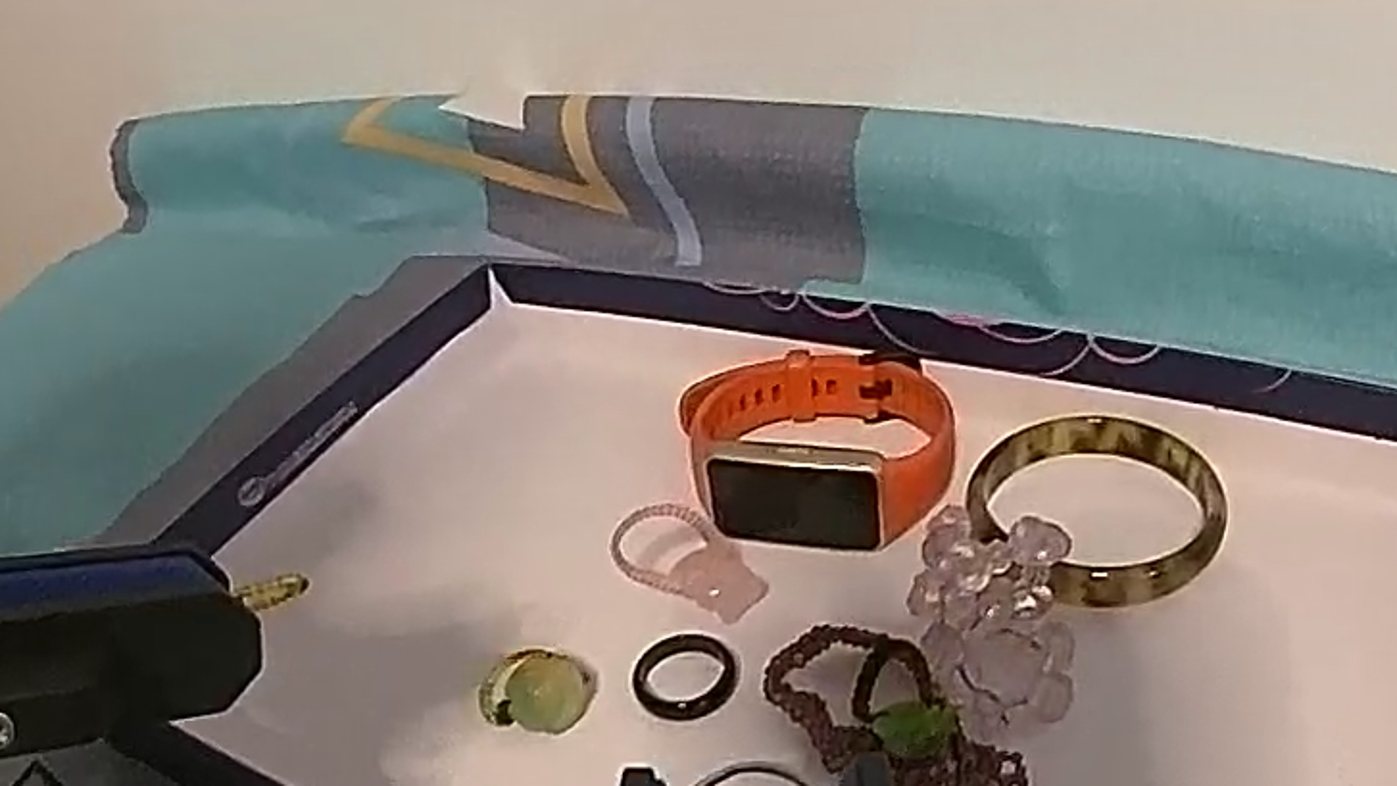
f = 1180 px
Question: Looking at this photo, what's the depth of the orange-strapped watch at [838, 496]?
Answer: 10.5 inches

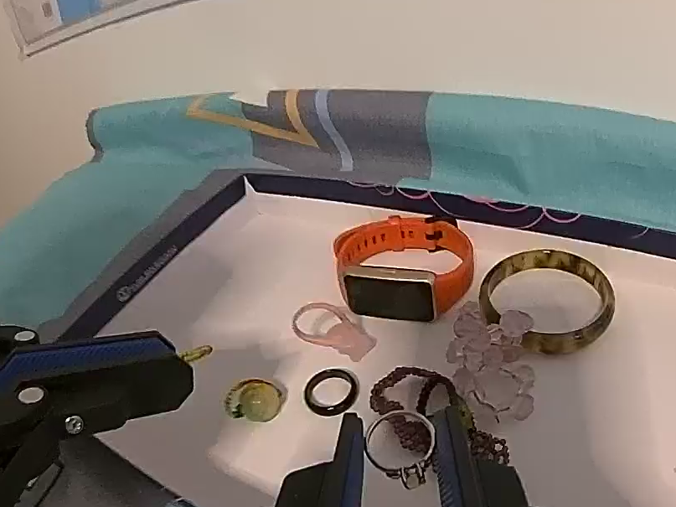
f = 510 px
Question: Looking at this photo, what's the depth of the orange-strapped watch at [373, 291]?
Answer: 9.0 inches

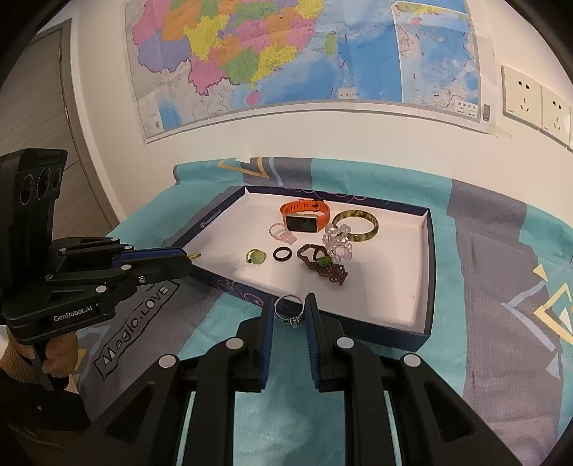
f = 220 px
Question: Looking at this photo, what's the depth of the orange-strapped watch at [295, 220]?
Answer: 11.1 inches

